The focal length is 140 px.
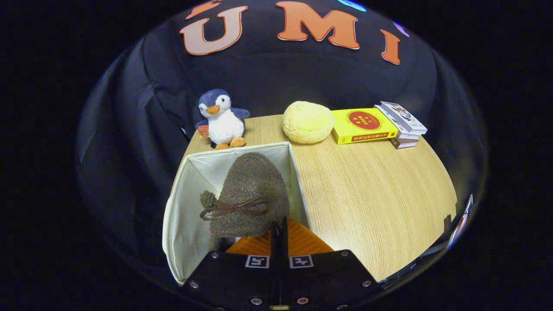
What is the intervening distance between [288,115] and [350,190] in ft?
0.988

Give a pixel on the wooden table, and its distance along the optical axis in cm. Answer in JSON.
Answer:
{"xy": [380, 194], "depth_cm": 30.5}

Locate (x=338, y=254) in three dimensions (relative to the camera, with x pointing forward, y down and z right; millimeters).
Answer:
(63, 66, 35)

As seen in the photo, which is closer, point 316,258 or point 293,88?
point 316,258

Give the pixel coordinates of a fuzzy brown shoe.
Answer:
[250,185]

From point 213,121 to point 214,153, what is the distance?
22.6 cm

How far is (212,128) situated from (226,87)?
1.034ft

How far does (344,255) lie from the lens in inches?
2.41

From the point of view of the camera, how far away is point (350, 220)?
269mm

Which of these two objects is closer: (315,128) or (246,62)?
(315,128)

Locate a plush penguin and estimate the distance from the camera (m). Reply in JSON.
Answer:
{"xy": [221, 119], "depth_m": 0.388}

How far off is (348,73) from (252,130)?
1.743 feet

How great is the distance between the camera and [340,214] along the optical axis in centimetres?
28.5

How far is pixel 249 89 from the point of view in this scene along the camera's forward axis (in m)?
0.561

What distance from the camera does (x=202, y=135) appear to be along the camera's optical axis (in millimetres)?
434

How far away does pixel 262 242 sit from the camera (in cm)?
9.4

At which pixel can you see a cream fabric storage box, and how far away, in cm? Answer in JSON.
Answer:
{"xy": [186, 203], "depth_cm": 19.2}

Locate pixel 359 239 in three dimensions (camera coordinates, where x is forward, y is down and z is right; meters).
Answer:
(0.232, 0.202, 0.177)

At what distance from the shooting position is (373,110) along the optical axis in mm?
479

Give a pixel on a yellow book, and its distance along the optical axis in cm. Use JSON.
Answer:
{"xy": [363, 125], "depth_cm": 43.3}

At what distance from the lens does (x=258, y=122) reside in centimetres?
55.2

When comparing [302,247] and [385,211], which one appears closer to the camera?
[302,247]

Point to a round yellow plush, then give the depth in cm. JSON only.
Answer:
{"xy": [307, 122], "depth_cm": 37.3}
